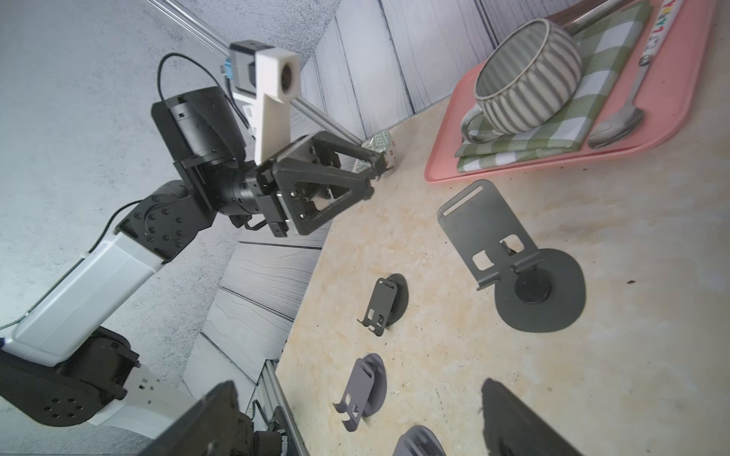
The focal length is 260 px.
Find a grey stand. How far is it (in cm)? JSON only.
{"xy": [363, 396], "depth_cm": 38.0}
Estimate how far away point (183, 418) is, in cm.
7.5
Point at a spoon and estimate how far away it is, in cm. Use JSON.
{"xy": [622, 124], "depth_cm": 24.0}
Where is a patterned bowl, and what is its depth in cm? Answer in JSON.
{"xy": [528, 79], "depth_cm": 25.8}
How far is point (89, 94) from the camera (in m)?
0.557
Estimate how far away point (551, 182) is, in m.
0.287
